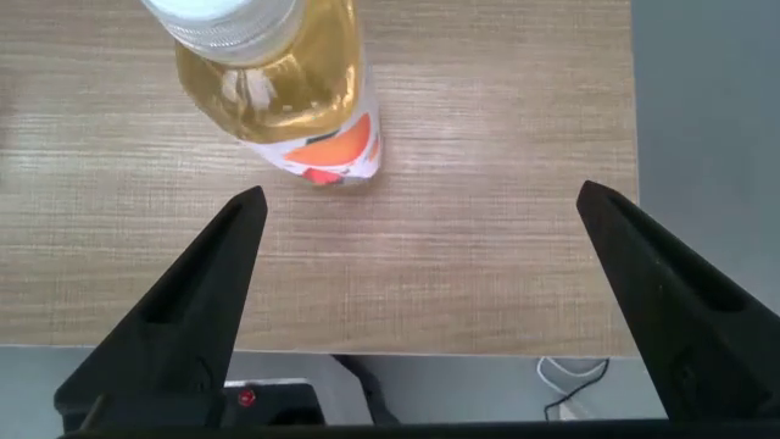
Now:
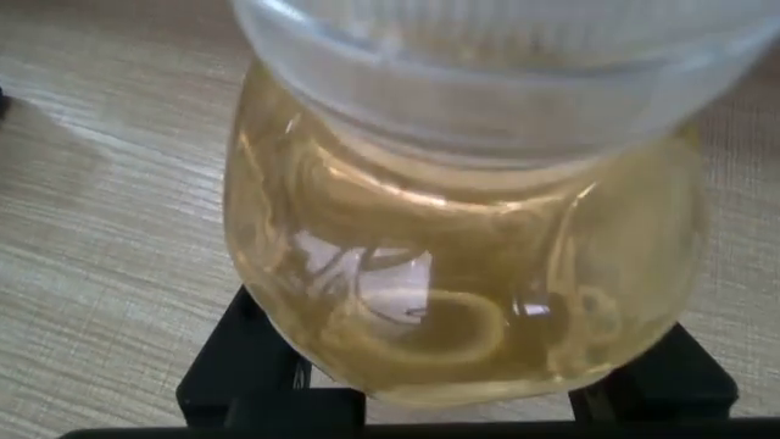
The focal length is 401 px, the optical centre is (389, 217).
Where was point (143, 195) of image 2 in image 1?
[56, 90]
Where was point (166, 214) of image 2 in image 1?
[77, 97]
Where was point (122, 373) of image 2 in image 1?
[86, 197]
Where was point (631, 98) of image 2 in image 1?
out of view
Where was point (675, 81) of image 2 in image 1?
out of view
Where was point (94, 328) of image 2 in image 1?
[58, 177]
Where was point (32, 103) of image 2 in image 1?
out of view
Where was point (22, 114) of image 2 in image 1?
out of view
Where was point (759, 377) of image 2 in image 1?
[460, 92]
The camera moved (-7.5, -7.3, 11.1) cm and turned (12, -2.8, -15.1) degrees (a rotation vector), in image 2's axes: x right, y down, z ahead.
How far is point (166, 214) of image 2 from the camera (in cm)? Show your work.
In image 1: (77, 97)
Lens distortion: small
Corrected for the turn = (77, 97) rotated by (-12, 2.8, 15.1) degrees = (151, 119)
Shift in y = 119 - 214 = -95 px
Pixels from centre = 119 - 217 = -98 px
Depth = (focal length * move down - pixels from centre * move ahead) / shift = (401 * (-7.3) - (-98) * 11.1) / (-95) = (-2927.3 - (-1087.8)) / (-95) = -1839.5 / (-95) = 19.4 cm
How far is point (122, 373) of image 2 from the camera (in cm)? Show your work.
In image 1: (86, 197)
Lens distortion: small
Corrected for the turn = (86, 197) rotated by (-12, 2.8, 15.1) degrees = (122, 207)
Shift in y = 207 - 373 = -166 px
Pixels from centre = 207 - 217 = -10 px
Depth = (focal length * move down - pixels from centre * move ahead) / shift = (401 * (-7.3) - (-10) * 11.1) / (-166) = (-2927.3 - (-111)) / (-166) = -2816.3 / (-166) = 17.0 cm
